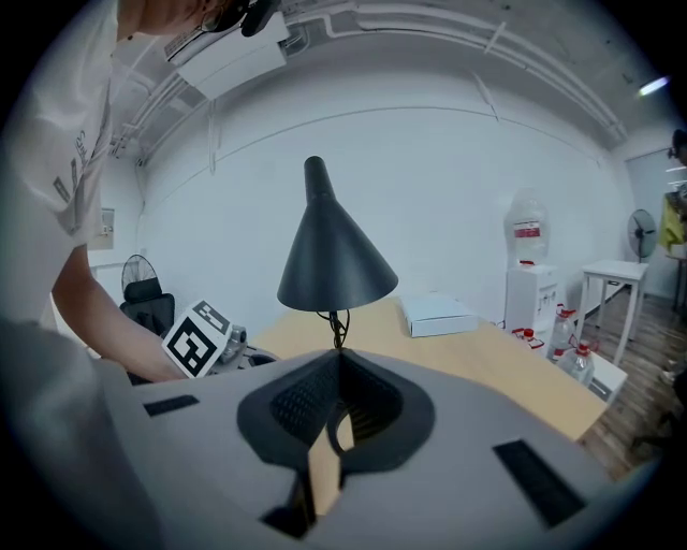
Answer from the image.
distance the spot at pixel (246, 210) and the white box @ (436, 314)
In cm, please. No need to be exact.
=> approximately 141 centimetres
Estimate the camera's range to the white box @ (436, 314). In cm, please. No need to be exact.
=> approximately 51 centimetres
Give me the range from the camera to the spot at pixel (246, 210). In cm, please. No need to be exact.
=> approximately 113 centimetres
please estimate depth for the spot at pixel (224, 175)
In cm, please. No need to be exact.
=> approximately 113 centimetres
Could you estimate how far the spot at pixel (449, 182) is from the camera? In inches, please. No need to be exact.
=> approximately 36 inches
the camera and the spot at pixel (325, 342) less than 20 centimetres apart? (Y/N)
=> N
